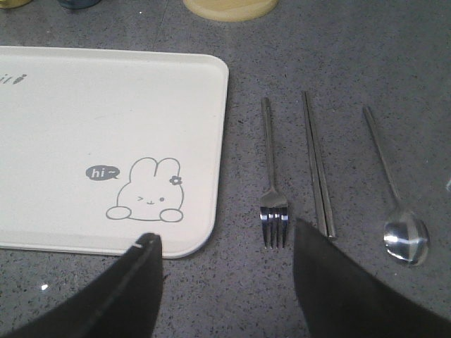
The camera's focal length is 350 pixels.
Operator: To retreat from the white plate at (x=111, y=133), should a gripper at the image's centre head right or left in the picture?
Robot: right
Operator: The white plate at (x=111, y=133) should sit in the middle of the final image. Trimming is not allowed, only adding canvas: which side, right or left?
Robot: left
